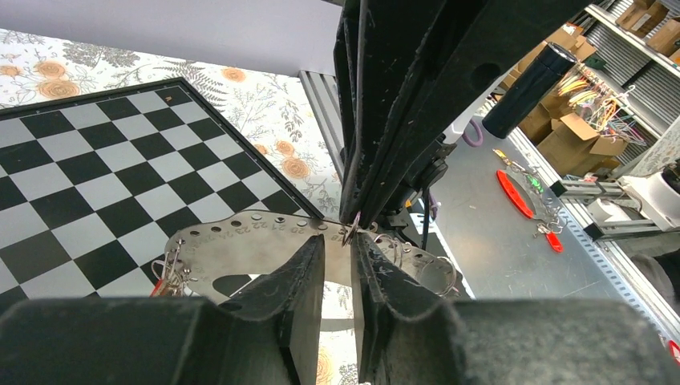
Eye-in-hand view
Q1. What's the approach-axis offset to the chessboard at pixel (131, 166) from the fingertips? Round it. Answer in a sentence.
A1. For the fingertips to be even with the chessboard at pixel (131, 166), the arm must advance 18 centimetres.

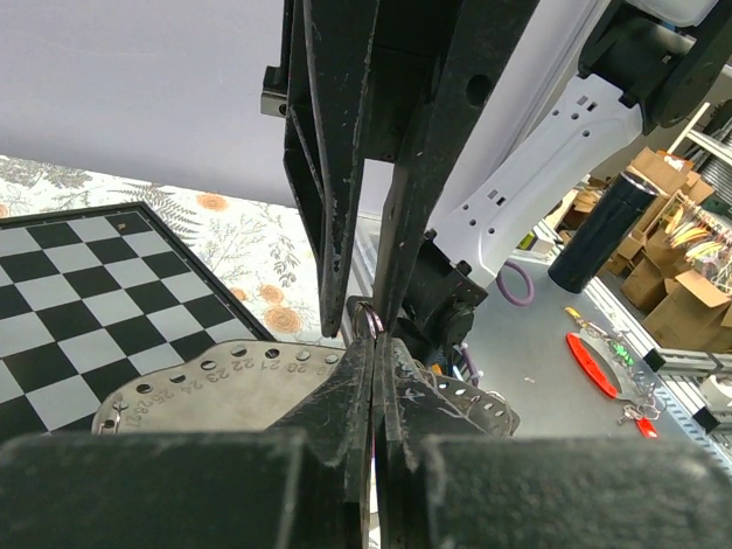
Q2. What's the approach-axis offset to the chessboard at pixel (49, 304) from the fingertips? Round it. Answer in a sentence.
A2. For the fingertips to be even with the chessboard at pixel (49, 304), the arm must advance 16 centimetres.

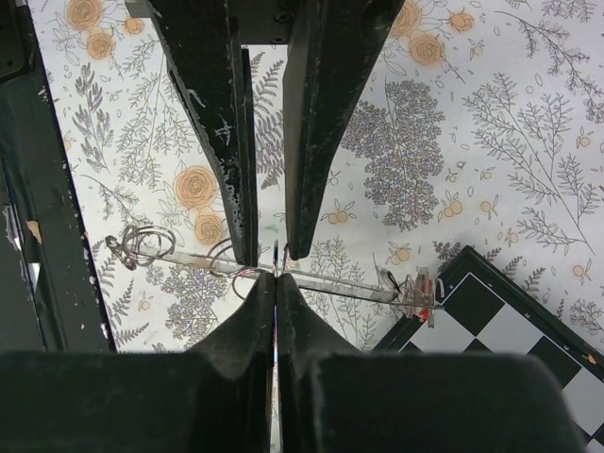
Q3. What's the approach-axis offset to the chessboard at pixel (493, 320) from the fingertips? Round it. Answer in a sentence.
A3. For the fingertips to be even with the chessboard at pixel (493, 320), the arm must advance 7 centimetres.

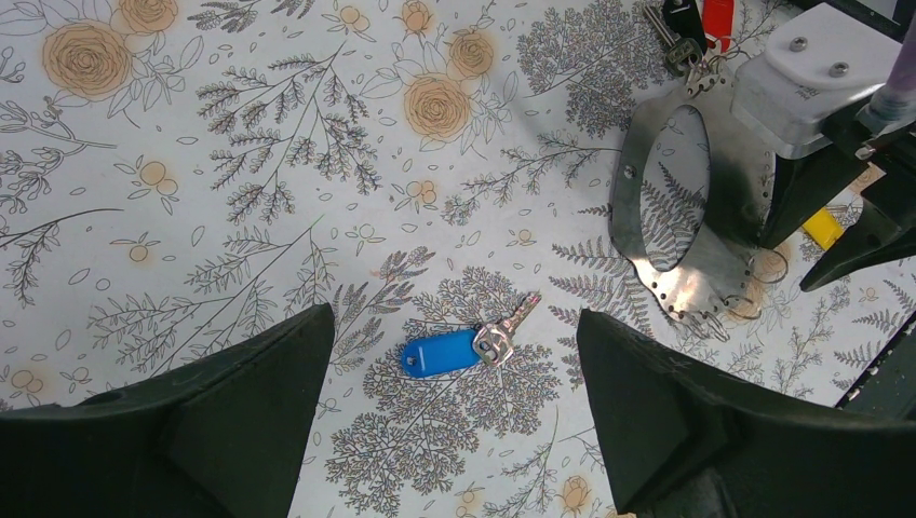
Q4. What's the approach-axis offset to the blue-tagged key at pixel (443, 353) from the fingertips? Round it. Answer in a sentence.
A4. For the fingertips to be even with the blue-tagged key at pixel (443, 353), the arm must advance 5 centimetres.

